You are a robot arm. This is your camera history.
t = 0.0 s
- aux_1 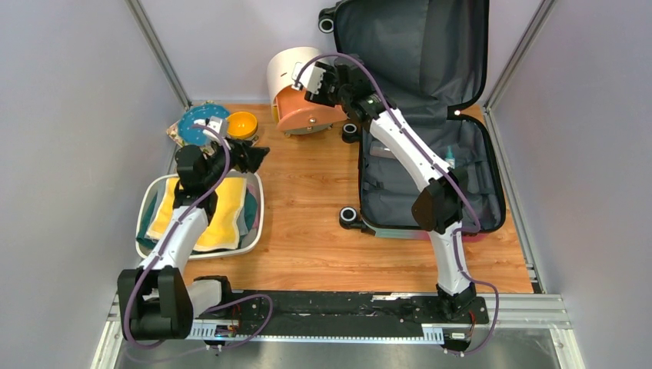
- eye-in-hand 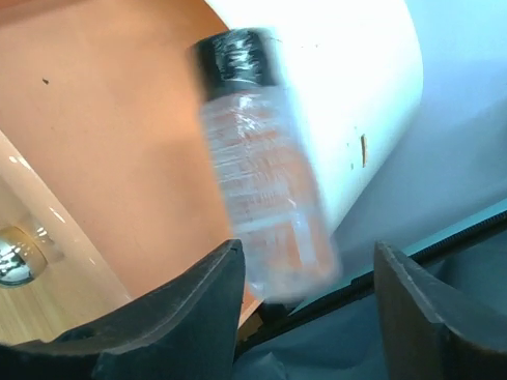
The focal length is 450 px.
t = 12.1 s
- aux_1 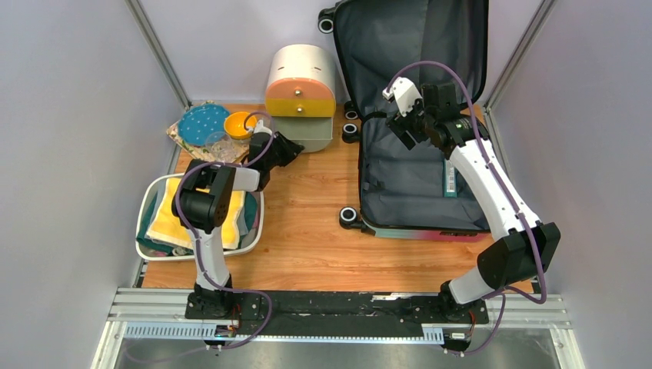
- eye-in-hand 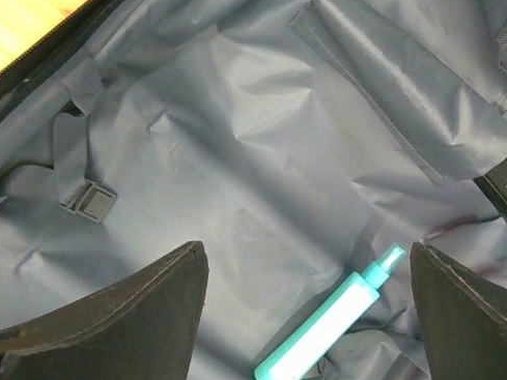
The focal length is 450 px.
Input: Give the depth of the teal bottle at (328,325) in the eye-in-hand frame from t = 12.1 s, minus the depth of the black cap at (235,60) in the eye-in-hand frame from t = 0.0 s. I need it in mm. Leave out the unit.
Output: 224
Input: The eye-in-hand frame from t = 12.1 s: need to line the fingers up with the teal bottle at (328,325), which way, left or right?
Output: right
